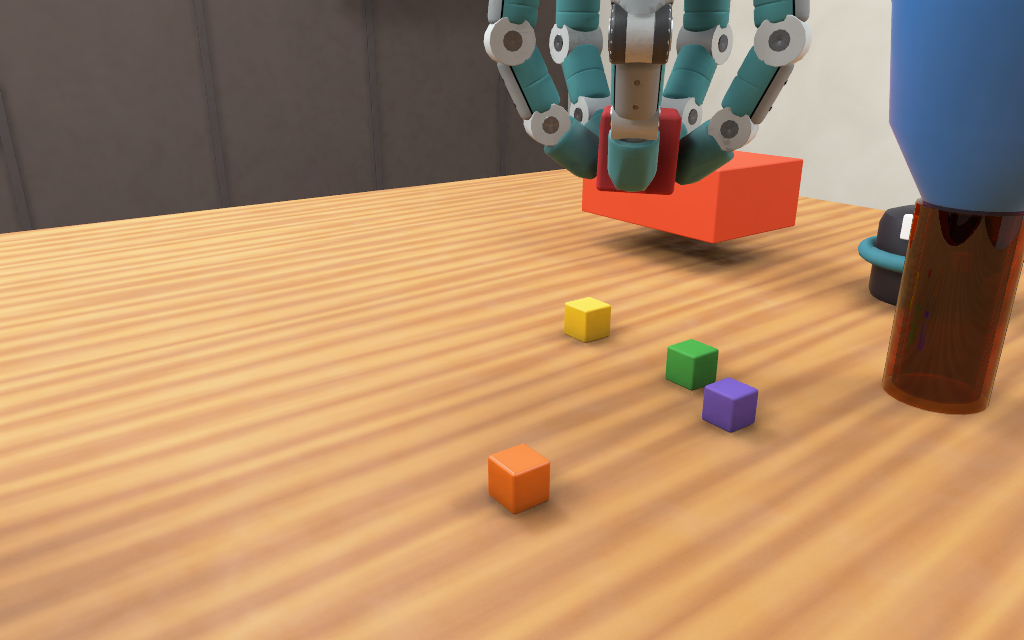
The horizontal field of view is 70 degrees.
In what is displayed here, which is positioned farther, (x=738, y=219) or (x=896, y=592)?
(x=738, y=219)

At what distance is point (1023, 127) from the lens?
1.392 feet

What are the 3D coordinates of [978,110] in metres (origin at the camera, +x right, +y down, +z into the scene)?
(0.273, -0.123, 0.431)

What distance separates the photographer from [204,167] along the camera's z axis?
9.430ft

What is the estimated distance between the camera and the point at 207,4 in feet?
8.936

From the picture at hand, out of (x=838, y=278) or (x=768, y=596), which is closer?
(x=768, y=596)

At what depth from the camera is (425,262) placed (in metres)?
0.886

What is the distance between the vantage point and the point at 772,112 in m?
2.871

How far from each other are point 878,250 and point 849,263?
0.155 metres

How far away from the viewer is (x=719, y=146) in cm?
27.8

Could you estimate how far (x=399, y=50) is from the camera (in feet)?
10.527

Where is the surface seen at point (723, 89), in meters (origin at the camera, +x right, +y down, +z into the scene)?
(0.871, -0.949, 3.033)

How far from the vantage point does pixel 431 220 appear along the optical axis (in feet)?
3.633

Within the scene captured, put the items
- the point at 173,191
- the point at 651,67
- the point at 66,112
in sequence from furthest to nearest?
1. the point at 173,191
2. the point at 66,112
3. the point at 651,67

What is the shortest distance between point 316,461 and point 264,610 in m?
0.130

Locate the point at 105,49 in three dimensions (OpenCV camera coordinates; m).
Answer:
(-1.422, -0.947, 2.577)

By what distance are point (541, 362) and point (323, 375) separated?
0.174 meters

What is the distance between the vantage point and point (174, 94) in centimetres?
274.2

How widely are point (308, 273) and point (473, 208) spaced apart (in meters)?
0.409

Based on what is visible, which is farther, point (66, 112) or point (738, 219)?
point (66, 112)

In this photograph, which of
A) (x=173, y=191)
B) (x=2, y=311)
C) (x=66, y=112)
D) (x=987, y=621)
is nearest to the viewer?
(x=987, y=621)

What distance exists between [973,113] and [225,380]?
53.8 centimetres

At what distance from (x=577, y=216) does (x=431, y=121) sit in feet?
7.975
